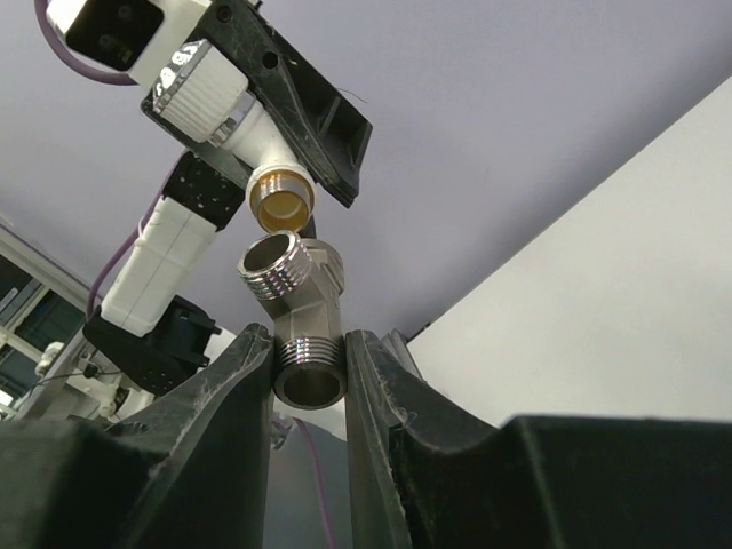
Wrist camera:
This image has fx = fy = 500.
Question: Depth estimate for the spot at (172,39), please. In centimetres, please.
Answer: It's about 25.1 cm away.

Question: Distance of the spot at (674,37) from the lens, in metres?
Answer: It's about 0.769 m away.

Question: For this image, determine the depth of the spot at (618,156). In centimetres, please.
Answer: Roughly 83.9 cm.

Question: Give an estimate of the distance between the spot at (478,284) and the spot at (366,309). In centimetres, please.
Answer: It comes to 20.4 cm.

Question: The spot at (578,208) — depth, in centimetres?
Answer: Estimated at 80.2 cm.

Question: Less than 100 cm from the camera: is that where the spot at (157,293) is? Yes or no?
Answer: yes

